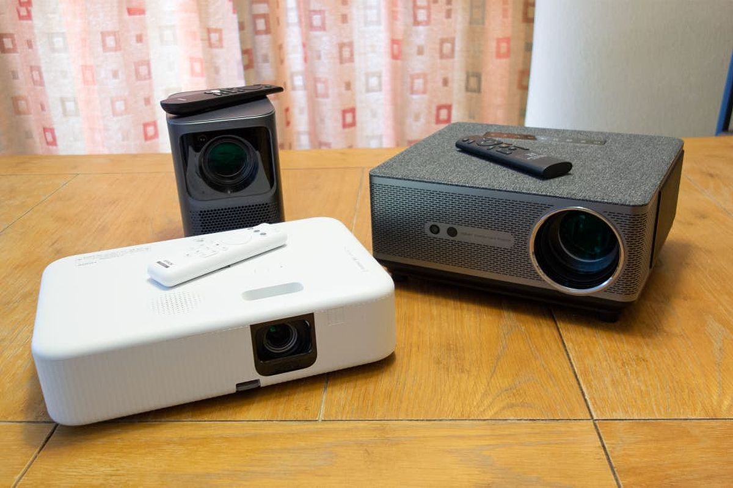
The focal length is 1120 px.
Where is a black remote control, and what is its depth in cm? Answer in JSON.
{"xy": [215, 99], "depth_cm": 115.8}
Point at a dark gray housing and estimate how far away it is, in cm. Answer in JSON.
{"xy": [521, 208], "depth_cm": 105.9}
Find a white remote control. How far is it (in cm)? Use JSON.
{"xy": [213, 253], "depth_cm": 102.8}
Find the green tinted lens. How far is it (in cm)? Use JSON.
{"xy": [586, 235], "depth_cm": 108.1}
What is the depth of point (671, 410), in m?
0.949
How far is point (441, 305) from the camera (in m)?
1.127
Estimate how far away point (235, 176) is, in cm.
118.2
